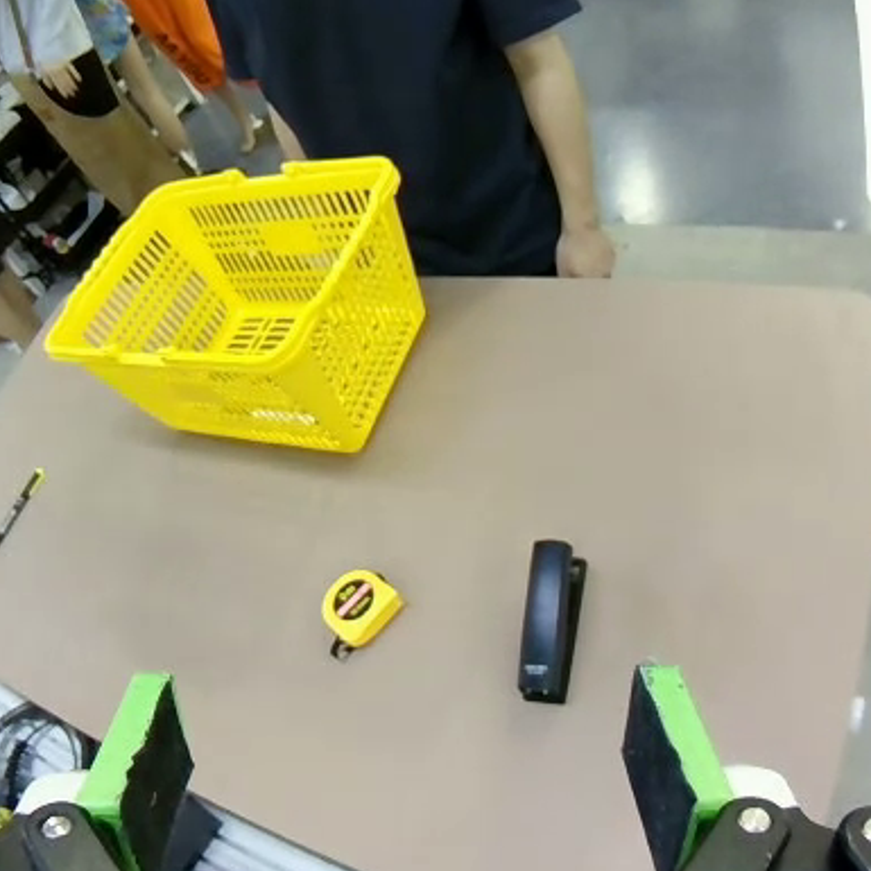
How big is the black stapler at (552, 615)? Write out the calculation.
Physical size ≈ 12.0 cm
Endpoints: (542, 703), (561, 541)
Apparent size = √((561 - 542)² + (703 - 541)²) = 163 px
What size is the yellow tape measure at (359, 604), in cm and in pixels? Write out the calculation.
Physical size ≈ 6.2 cm
Endpoints: (332, 632), (385, 579)
Apparent size = √((385 - 332)² + (632 - 579)²) = 75 px
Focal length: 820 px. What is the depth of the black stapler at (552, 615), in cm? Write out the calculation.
Distance from the camera = focal length · physical size / apparent size = 820 · 12.0 / 163 = 60.4 cm
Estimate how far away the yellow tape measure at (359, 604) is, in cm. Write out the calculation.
Distance from the camera = focal length · physical size / apparent size = 820 · 6.2 / 75 = 67.8 cm
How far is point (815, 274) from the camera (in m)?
1.813
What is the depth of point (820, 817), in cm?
45.0
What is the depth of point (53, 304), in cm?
310.6
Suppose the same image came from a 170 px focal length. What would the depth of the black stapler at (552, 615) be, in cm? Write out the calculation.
Distance from the camera = focal length · physical size / apparent size = 170 · 12.0 / 163 = 12.5 cm
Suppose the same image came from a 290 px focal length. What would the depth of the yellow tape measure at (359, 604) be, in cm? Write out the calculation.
Distance from the camera = focal length · physical size / apparent size = 290 · 6.2 / 75 = 24.0 cm
